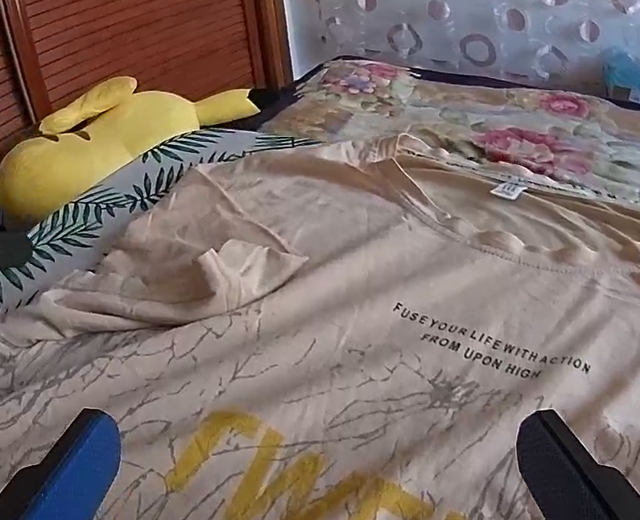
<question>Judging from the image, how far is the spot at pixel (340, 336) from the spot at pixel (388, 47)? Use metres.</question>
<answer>2.101 metres</answer>
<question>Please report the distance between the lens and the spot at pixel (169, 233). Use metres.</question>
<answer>Somewhere near 0.328 metres.</answer>
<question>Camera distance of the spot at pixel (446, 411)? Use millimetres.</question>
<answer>Maybe 201 millimetres.</answer>
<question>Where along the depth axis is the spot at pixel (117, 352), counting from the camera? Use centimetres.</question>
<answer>It's 24.1 centimetres away.</answer>
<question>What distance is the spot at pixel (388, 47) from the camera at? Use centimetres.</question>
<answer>207.5 centimetres or so.</answer>
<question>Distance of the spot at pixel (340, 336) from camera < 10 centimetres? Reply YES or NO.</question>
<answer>NO.</answer>
